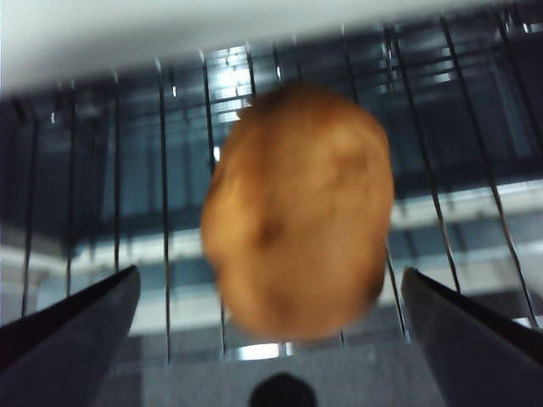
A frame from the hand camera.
The orange-brown potato width?
A: 1.3 inches
B: 2.4 inches
B: 2.4 inches
Could you estimate how far the orange-brown potato is from the camera?
A: 1.9 inches
B: 0.9 inches
C: 9.3 inches
D: 4.3 inches
D: 4.3 inches
